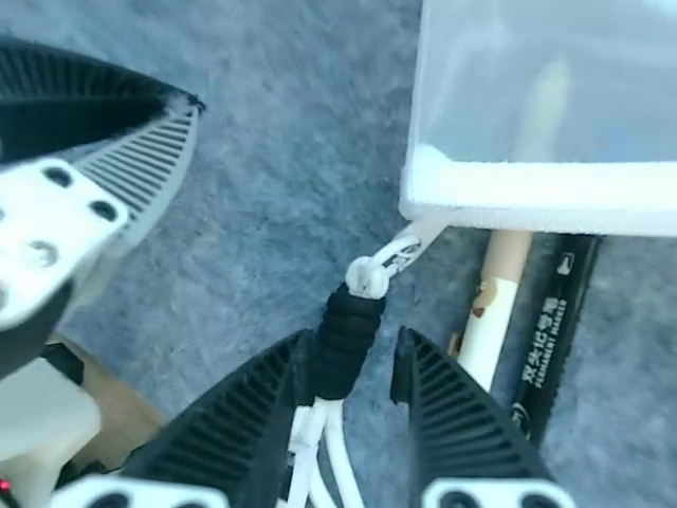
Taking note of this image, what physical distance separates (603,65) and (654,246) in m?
0.054

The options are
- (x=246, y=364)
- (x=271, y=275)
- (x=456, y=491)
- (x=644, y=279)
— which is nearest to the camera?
(x=456, y=491)

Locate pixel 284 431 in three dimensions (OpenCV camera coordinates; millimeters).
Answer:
(-15, 39, 106)

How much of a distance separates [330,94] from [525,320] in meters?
0.093

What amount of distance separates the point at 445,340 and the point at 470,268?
23 mm

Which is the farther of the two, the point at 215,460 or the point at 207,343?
the point at 207,343

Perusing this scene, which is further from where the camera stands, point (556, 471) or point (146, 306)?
point (146, 306)

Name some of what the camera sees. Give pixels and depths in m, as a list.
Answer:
- cream pen (496, 308): 0.133 m
- black marker (555, 327): 0.128 m

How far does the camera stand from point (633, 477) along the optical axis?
0.129 metres

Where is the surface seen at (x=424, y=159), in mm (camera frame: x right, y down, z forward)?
(18, -23, 115)

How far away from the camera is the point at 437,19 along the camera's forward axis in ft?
0.492

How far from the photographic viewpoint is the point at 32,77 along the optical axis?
0.108 meters

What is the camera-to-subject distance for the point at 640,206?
0.322ft

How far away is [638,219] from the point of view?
0.102m

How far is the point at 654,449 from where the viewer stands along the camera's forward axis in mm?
128

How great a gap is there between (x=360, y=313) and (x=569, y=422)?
2.64 inches

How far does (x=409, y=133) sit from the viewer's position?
5.64 inches

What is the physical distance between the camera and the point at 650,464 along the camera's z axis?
0.128 metres
